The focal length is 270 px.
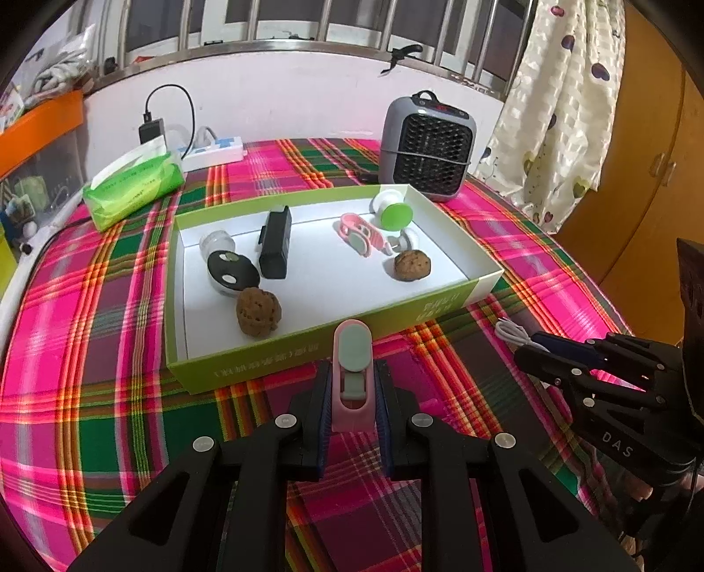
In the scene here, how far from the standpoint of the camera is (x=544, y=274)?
0.896ft

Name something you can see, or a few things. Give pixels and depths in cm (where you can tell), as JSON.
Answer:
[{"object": "green-walled box", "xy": [335, 339]}, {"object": "pink clip", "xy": [352, 374], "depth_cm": 11.0}]

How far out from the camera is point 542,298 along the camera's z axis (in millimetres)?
240

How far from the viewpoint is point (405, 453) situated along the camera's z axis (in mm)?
68

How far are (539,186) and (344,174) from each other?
0.664 metres

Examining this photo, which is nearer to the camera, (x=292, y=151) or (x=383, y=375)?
(x=383, y=375)

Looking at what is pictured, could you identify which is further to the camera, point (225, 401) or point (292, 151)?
point (292, 151)

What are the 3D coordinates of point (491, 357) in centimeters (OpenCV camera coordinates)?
(10.5, 4.4, 18.2)

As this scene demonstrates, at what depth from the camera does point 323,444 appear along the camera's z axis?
7.2 centimetres

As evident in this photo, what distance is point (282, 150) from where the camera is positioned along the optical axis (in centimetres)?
41.5

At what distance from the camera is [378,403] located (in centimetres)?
9.4

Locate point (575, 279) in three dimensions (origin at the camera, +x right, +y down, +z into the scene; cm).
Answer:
(31.3, -2.7, 28.3)

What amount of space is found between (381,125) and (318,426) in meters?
0.636

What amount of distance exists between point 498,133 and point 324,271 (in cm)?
75.8

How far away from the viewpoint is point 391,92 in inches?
18.54

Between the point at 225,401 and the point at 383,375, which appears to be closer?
the point at 383,375

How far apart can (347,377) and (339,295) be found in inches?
3.81

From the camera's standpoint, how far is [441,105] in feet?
0.817
